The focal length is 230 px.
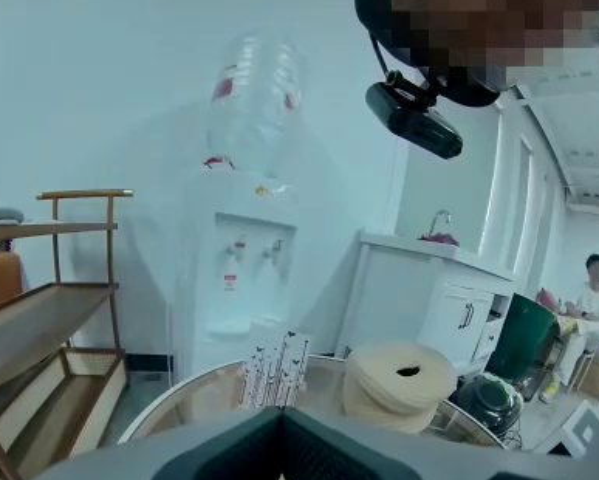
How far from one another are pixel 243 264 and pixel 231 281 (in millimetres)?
56

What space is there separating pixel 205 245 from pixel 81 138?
787 mm

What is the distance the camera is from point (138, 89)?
76.8 cm

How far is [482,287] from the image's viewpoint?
3.117 ft

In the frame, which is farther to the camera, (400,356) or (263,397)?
(400,356)

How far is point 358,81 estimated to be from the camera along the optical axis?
113.5cm

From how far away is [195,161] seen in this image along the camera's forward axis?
891 millimetres

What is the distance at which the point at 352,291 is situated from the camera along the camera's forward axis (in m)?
1.18

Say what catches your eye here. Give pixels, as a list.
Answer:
- water dispenser (253, 264)
- wooden shelf (11, 342)

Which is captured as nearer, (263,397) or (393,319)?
(263,397)

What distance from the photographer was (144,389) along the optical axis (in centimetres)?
70.7

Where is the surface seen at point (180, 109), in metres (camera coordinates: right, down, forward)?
(-0.458, -0.546, 0.845)

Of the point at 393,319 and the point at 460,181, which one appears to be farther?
the point at 460,181

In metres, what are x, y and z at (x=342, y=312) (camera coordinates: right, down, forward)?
(0.237, 0.378, 1.203)

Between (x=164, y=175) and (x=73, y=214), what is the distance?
41.3cm

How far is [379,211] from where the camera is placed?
1.24 metres

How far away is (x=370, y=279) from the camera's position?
111.7 cm

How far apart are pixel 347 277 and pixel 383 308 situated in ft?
0.85
